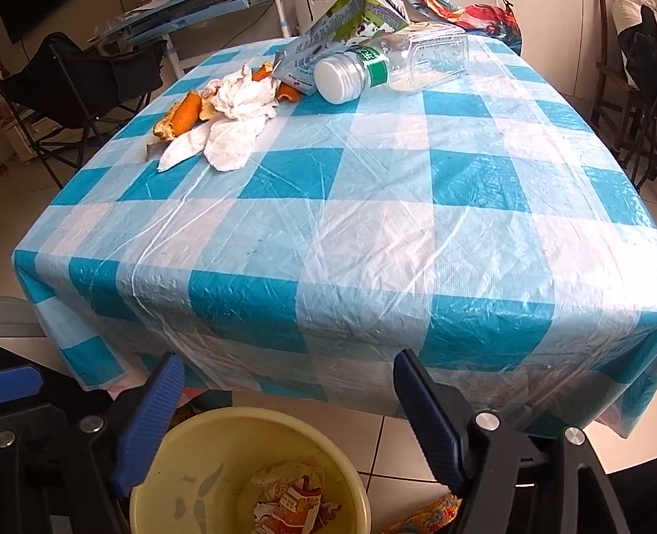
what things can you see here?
there's a table with a checked plastic cover, a clear bottle, a carton, crumpled tissues, orange peels, a bin with a wrapper in it and some chairs.
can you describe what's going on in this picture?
two grippers are in front of a table with some rubbish at the far end, and a yellowish bin sits on the tiled floor below.
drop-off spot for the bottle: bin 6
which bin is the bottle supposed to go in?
it should go in bin 6.
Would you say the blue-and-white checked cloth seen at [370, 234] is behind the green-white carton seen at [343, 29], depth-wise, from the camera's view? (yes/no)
no
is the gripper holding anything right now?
no, nothing
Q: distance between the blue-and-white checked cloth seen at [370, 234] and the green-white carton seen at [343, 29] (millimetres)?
173 millimetres
